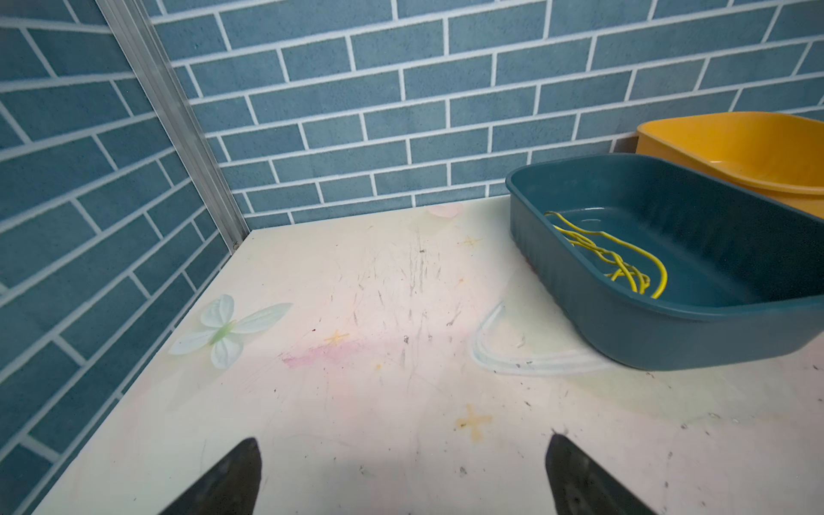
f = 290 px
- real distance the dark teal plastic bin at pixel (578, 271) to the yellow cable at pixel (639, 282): 65 millimeters.
